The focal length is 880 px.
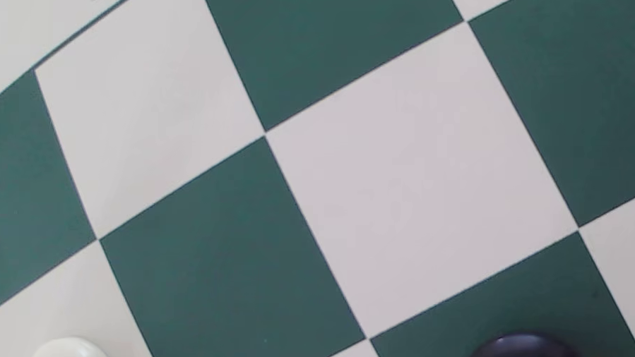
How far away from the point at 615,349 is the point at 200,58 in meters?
0.084

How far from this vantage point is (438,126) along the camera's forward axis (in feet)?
0.444

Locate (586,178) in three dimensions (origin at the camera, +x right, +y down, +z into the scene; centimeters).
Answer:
(4.1, 0.0, 12.9)

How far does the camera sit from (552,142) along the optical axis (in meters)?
0.130

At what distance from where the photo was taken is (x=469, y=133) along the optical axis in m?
0.134

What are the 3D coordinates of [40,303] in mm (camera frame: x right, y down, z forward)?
(-54, 23, 154)

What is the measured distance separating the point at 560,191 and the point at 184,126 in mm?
64

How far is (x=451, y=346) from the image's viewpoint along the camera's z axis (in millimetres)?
133

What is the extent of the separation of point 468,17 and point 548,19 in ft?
0.041

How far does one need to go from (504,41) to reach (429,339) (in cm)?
4.8

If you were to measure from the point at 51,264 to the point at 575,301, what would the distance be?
0.308ft

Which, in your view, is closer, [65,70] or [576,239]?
[576,239]

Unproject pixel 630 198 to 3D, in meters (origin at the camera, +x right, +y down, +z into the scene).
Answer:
(0.047, 0.003, 0.127)

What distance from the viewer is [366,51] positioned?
0.139 metres

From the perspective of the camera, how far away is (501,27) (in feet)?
0.438

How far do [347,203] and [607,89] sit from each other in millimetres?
45

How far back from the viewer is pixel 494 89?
133 mm

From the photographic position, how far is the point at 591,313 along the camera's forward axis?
0.127 metres

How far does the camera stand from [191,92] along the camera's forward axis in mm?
147

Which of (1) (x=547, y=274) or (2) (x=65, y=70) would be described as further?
(2) (x=65, y=70)
